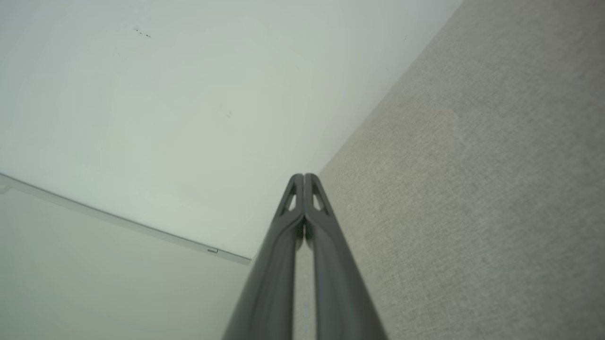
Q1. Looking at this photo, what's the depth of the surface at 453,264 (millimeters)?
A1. Roughly 171 mm from the viewpoint.

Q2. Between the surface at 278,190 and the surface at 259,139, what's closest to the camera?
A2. The nearer one is the surface at 259,139.

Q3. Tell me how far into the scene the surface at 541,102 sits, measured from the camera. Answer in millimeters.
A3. 162 mm or so.

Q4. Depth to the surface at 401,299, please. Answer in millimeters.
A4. I'd say 195 mm.

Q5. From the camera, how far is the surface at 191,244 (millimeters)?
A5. 1032 mm from the camera.

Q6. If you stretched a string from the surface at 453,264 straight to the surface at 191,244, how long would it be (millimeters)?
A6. Around 1090 mm.

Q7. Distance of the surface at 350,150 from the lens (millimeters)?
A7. It's roughly 428 mm from the lens.

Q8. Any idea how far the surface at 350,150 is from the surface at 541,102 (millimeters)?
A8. The distance is about 280 mm.

